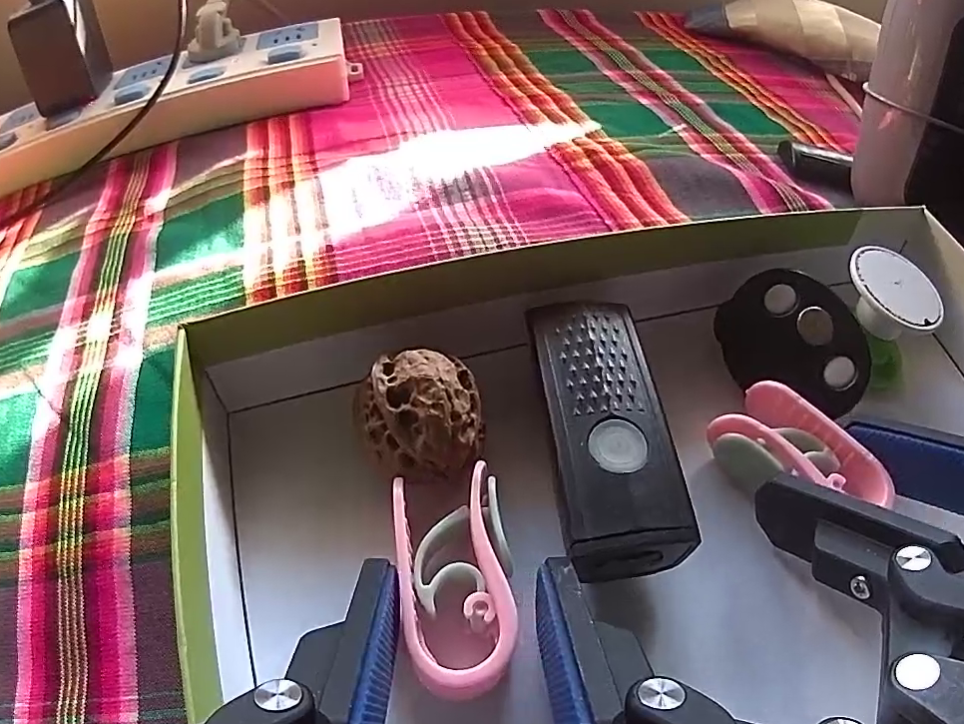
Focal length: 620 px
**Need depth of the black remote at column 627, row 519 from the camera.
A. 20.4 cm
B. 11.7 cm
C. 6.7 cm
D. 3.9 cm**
B

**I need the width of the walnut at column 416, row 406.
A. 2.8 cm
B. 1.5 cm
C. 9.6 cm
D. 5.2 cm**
A

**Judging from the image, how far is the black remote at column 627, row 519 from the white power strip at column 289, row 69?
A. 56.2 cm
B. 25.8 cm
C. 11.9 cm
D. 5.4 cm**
B

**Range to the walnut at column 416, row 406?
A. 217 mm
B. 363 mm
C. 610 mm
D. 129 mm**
D

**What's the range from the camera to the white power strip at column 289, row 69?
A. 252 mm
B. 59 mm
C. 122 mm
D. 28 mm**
A

